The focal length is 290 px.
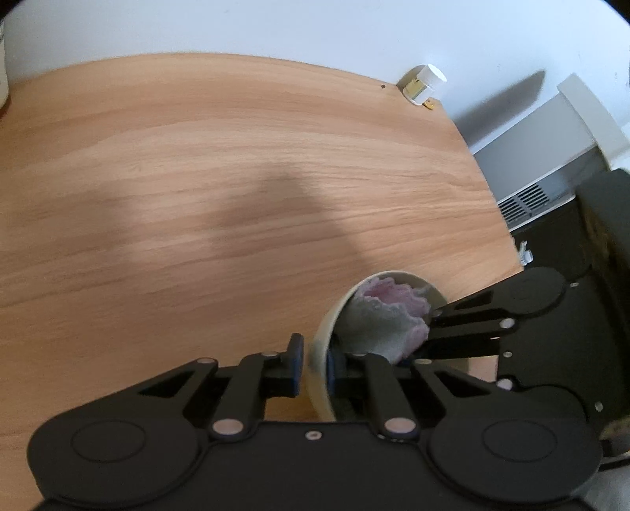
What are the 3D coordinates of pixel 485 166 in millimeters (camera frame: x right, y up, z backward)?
(426, 204, -604)

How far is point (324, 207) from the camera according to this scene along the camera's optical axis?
28.2 cm

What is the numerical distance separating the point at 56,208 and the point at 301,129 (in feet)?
0.828

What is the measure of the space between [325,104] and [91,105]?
0.889ft

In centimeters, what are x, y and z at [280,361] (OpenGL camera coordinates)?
(-0.9, -3.8, -10.2)

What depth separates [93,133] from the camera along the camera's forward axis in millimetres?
208

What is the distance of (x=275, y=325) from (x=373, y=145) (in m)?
0.253

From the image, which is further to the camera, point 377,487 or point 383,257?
point 383,257

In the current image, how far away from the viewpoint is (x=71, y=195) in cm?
18.4

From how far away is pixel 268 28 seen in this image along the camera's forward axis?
12.24 inches

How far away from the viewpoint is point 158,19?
243 mm

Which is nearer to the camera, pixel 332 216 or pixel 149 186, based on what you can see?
pixel 149 186

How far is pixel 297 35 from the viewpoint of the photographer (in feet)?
1.089

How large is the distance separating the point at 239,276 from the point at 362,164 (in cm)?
19.6

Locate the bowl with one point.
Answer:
(321, 354)

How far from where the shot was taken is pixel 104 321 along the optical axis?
0.168 m

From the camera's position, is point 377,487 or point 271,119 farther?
point 271,119

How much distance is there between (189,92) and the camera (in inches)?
10.60
